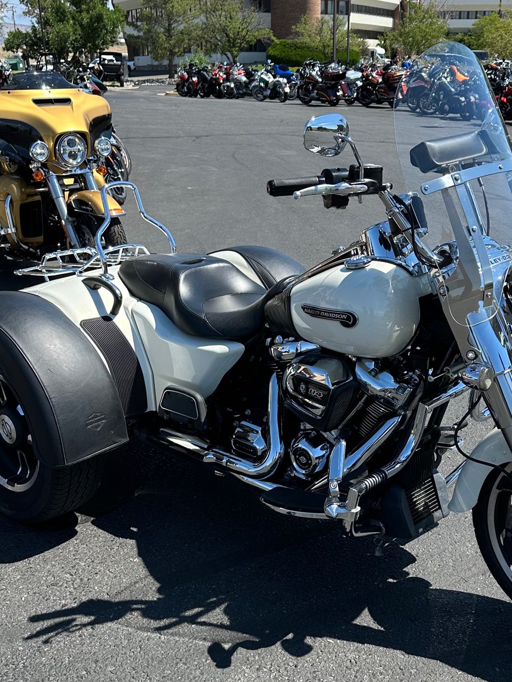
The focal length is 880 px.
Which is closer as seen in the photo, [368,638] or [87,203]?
[368,638]

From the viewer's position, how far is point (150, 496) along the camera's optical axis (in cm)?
416

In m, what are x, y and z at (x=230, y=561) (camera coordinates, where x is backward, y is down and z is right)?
(-3.55, 0.91, -0.11)

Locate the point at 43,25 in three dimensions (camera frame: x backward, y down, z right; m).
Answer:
(-64.93, -21.95, -14.86)

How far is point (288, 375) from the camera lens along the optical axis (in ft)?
10.8

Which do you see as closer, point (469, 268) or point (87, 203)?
point (469, 268)

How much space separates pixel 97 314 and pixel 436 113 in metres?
1.69

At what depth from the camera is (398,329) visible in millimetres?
2976

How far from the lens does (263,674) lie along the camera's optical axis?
2.90m

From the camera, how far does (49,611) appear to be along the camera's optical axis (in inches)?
129

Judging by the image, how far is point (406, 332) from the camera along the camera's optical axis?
298cm

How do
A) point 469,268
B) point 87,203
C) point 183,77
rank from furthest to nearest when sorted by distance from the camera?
1. point 183,77
2. point 87,203
3. point 469,268

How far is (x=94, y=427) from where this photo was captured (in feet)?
11.7

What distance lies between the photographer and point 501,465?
2.93 m

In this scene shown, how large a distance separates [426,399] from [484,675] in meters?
0.96

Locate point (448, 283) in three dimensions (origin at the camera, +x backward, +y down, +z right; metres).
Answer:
(-2.85, -0.18, 0.62)

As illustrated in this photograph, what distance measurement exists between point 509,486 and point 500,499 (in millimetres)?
91

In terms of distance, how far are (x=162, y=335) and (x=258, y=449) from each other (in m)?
0.69

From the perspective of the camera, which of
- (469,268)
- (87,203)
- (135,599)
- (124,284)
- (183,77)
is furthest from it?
(183,77)

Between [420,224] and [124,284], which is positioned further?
[124,284]

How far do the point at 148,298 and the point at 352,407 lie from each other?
3.98ft

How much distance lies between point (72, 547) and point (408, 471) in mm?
1532

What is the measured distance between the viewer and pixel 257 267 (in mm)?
4264
